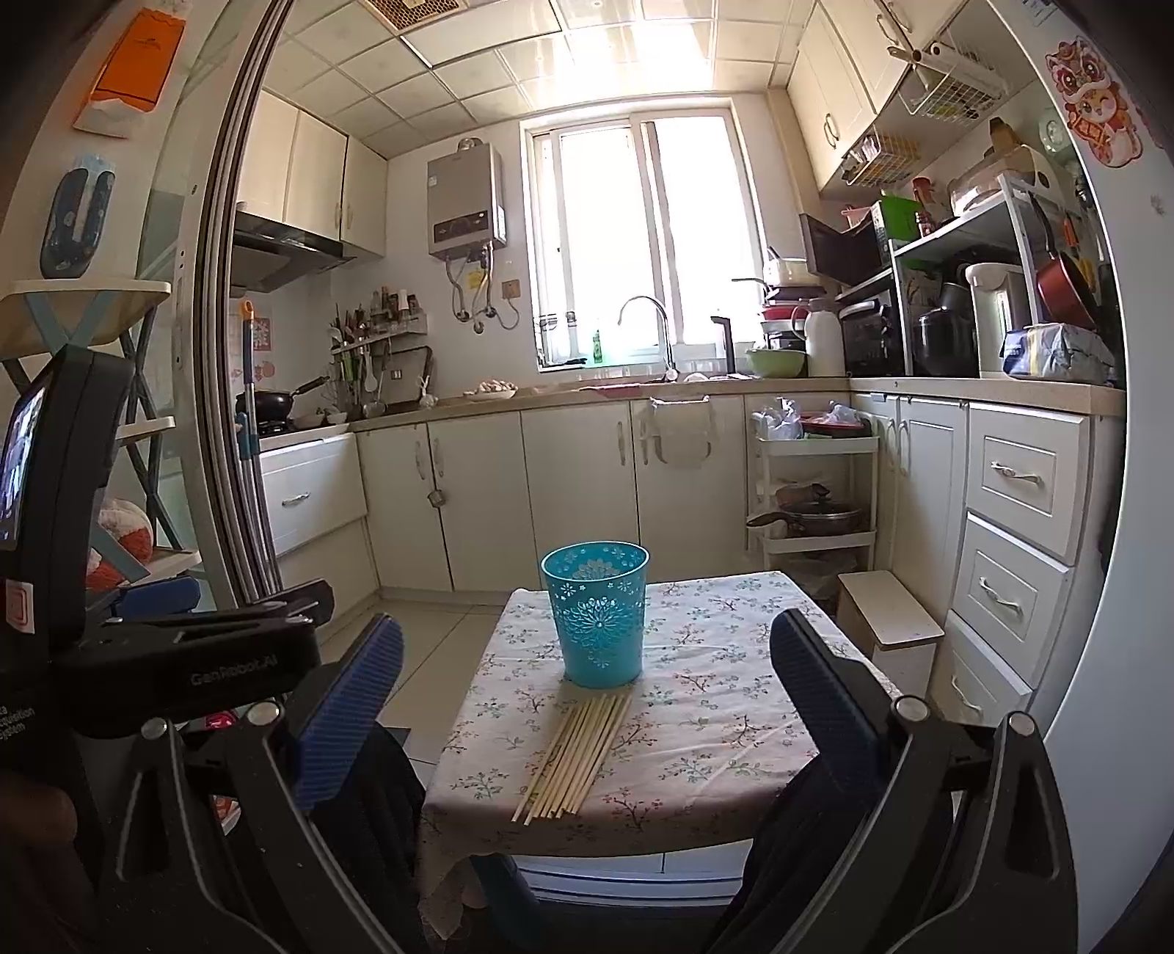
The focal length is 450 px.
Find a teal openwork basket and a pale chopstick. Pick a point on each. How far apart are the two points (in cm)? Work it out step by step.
Teal openwork basket: at (605, 630), depth: about 50.2 cm
Pale chopstick: at (617, 710), depth: about 47.9 cm
Difference across the image: about 9.4 cm
Depth difference = 50.2 - 47.9 = 2.3 cm
Total distance = sqrt(difference across the image^2 + depth difference^2) = sqrt(9.4^2 + 2.3^2) = 9.7 cm
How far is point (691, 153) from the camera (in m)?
1.71
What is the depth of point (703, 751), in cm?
39.1
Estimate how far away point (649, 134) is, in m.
1.71
